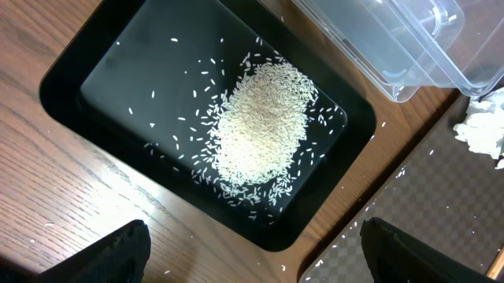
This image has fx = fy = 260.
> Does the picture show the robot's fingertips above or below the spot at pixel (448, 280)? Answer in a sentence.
In the picture, the robot's fingertips are above the spot at pixel (448, 280).
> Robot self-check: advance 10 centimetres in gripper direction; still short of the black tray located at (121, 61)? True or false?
true
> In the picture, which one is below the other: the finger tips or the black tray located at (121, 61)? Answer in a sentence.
In the picture, the finger tips are below the black tray located at (121, 61).
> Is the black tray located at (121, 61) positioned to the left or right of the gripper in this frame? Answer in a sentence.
The black tray located at (121, 61) lies to the gripper's left.
